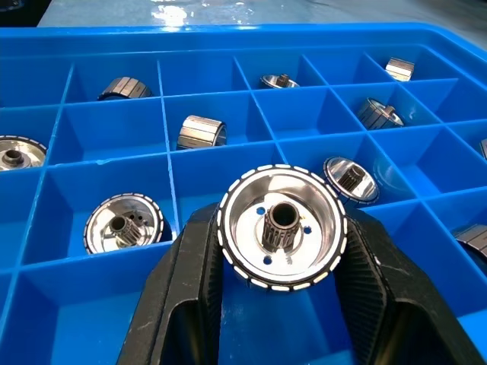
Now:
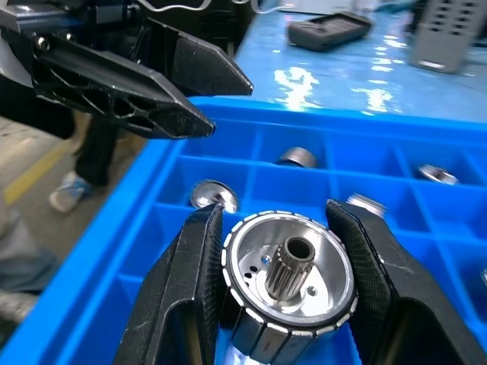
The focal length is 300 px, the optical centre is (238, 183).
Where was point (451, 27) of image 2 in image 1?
out of view
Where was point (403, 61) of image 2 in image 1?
out of view
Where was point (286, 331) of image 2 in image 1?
moved
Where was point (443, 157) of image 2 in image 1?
[284, 63]
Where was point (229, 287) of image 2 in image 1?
on the gripper
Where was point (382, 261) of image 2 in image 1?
on the gripper
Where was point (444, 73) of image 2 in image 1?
out of view
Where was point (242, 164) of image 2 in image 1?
[44, 107]
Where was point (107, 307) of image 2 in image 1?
out of view
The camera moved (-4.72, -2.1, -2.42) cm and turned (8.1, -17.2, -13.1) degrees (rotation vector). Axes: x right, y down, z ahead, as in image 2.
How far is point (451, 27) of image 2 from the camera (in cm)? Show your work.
In image 1: out of view, so can't triangulate
Depth by eye ≈ 46.9 cm
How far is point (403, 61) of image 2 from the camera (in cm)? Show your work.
In image 1: out of view, so can't triangulate
Depth by eye ≈ 54.1 cm
